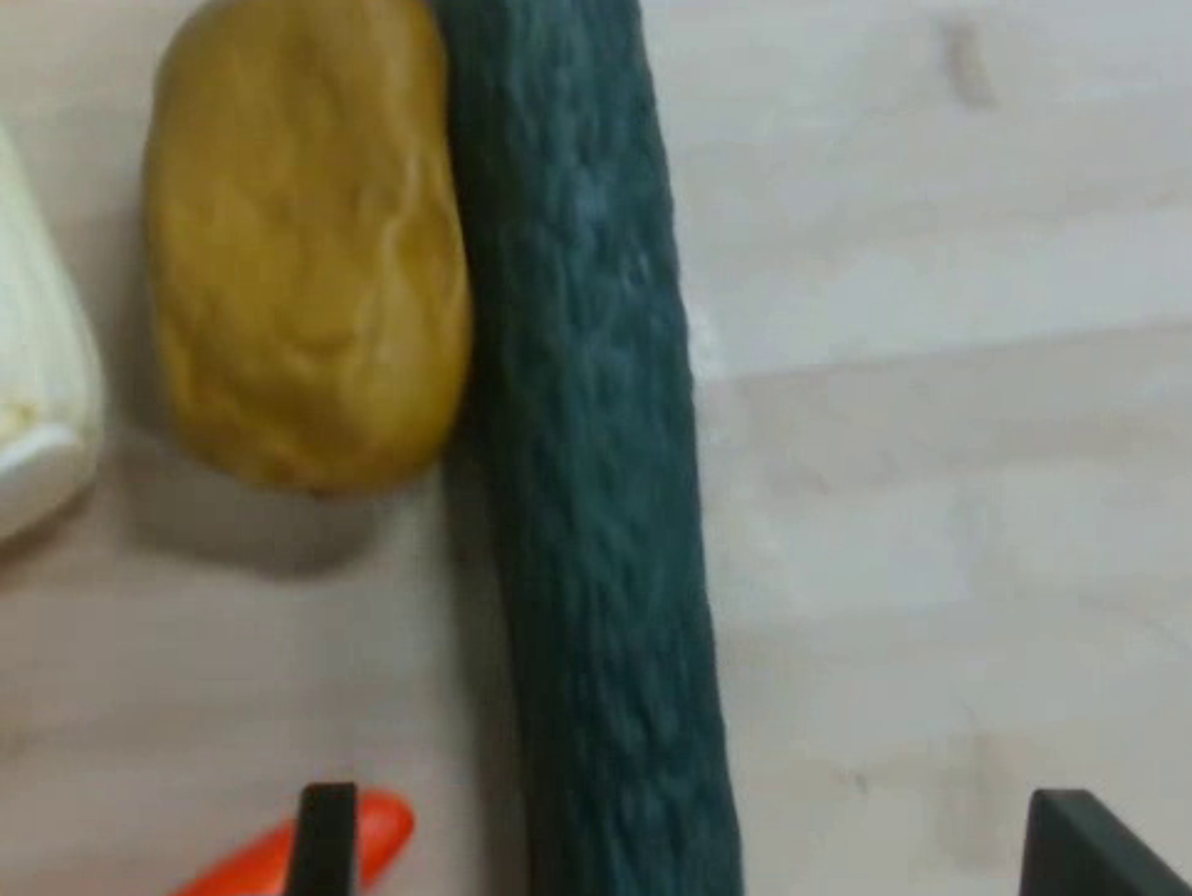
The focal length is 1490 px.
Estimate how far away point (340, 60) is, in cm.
24.1
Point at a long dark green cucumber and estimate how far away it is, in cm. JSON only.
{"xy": [584, 419], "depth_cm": 24.1}
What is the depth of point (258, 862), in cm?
24.7
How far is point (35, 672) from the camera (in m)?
0.27
